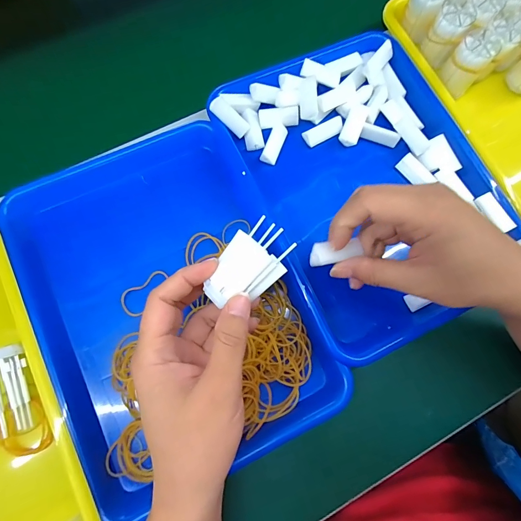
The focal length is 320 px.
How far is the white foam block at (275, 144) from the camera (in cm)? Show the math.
Endpoints: (282, 124), (266, 163)
Real size: about 4.9 cm
Size in the image = sqrt((282 - 266)^2 + (163 - 124)^2) = 42 px
Depth = focal length * real size / size in the image = 320 * 4.9 / 42 = 37.3 cm
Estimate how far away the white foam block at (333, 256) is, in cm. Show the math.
Endpoints: (309, 257), (363, 249)
Real size: about 4.5 cm
Size in the image = sqrt((363 - 309)^2 + (257 - 249)^2) = 55 px
Depth = focal length * real size / size in the image = 320 * 4.5 / 55 = 26.2 cm
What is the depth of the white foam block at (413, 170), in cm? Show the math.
Endpoints: (406, 154), (434, 183)
Real size: about 4.5 cm
Size in the image = sqrt((434 - 406)^2 + (183 - 154)^2) = 40 px
Depth = focal length * real size / size in the image = 320 * 4.5 / 40 = 36.0 cm
